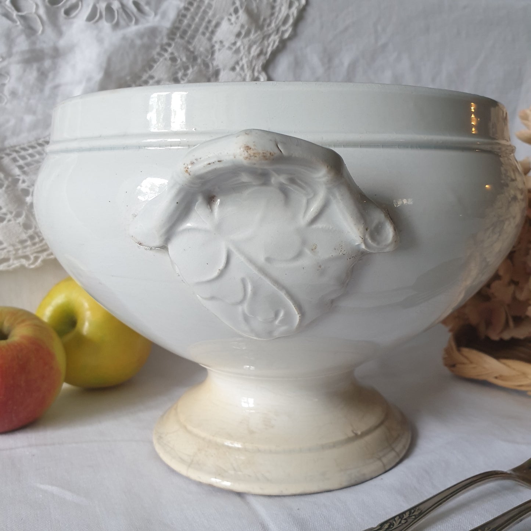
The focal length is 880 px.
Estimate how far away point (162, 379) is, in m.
0.607
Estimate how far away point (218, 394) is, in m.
0.481
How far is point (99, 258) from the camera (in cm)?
40.3
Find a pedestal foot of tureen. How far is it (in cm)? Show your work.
Position in the image: (281, 434)
Edges: (154, 434), (409, 434)
Size in pixels = 409 − 154 = 255 px
Actual size ≈ 13.4 cm
Distance from the camera = focal length × actual size / size in pixels = 880 × 13.4 / 255 = 46.2 cm
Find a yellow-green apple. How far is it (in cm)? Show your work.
Position in the image: (92, 337)
Edges: (50, 290), (129, 378)
Size in pixels = √((129 − 50)² + (378 − 290)²) = 118 px
Actual size ≈ 7.7 cm
Distance from the camera = focal length × actual size / size in pixels = 880 × 7.7 / 118 = 57.4 cm
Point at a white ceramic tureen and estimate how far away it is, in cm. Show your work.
Position in the image: (280, 253)
Edges: (50, 246), (499, 261)
Size in pixels = √((499 − 50)² + (261 − 246)²) = 449 px
Actual size ≈ 19.9 cm
Distance from the camera = focal length × actual size / size in pixels = 880 × 19.9 / 449 = 39.0 cm
